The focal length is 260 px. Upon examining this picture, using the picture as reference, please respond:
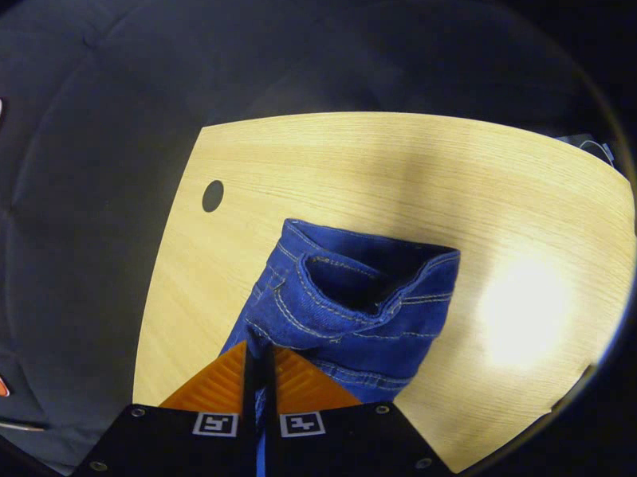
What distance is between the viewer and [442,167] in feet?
0.582

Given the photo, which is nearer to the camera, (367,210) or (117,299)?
(367,210)

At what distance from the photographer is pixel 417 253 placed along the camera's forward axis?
174mm

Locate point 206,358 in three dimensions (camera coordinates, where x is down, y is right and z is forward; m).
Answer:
(0.183, -0.136, 0.276)

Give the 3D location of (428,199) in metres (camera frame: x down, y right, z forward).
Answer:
(-0.032, 0.086, 0.181)

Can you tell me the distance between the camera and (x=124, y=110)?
25.2 centimetres

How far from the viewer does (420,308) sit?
147 mm

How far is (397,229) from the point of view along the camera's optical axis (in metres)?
0.191

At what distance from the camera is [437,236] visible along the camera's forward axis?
173 millimetres

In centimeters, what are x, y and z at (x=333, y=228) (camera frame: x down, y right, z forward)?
(-1.0, 1.3, 21.9)

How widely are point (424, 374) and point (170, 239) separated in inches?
16.59

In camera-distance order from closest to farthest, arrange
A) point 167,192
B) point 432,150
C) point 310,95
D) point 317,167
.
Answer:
point 432,150, point 317,167, point 167,192, point 310,95

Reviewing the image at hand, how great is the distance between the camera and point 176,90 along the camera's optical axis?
31.2cm

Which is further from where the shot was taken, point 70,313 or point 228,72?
point 228,72

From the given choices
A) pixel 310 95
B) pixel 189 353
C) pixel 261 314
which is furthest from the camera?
pixel 310 95

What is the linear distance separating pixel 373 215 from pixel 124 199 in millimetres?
364

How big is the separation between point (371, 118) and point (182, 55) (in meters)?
0.350

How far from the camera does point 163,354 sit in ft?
1.114

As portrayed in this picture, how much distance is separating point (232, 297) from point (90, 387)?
49.2 centimetres

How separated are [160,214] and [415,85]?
0.661 m

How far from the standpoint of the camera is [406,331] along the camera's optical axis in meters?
0.146

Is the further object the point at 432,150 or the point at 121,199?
the point at 121,199

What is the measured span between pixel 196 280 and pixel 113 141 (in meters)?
0.275
